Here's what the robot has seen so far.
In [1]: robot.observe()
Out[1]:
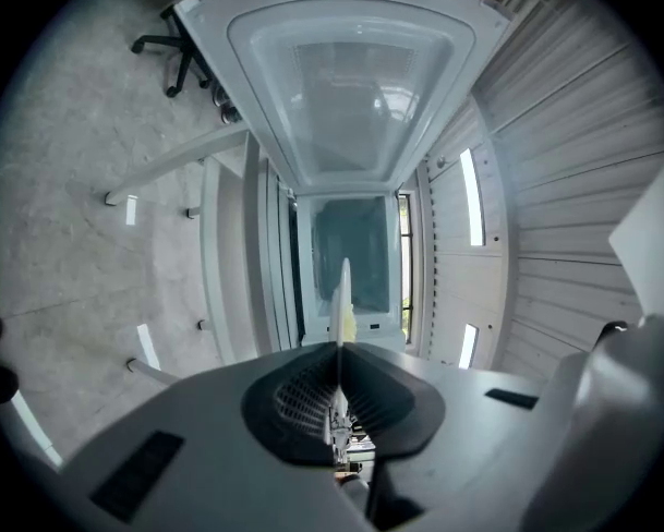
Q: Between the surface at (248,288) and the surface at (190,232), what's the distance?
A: 35.5 inches
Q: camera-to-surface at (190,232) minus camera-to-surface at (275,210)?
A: 20.0 inches
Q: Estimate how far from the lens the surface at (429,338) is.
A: 119.8 inches
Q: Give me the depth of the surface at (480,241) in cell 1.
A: 55.1 inches
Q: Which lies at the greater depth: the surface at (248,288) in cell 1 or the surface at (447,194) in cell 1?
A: The surface at (447,194) in cell 1
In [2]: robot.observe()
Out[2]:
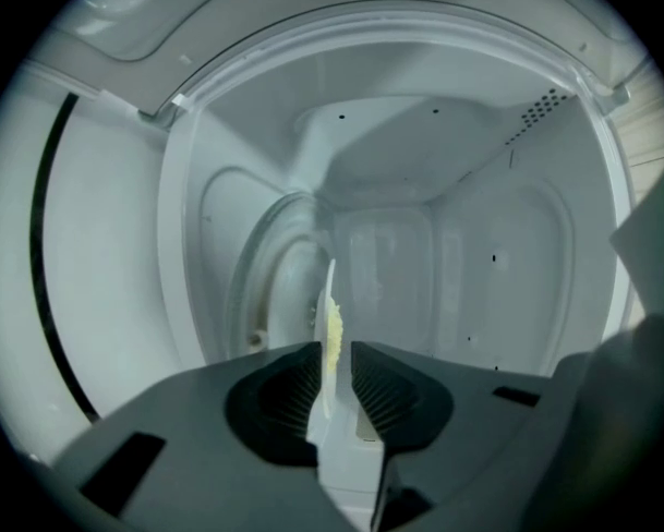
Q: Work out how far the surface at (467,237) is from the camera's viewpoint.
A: 6.3 inches
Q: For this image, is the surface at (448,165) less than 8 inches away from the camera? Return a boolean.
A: True
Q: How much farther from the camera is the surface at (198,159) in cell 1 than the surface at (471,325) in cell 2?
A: 5.8 inches
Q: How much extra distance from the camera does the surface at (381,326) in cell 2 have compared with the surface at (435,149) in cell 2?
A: 6.7 inches
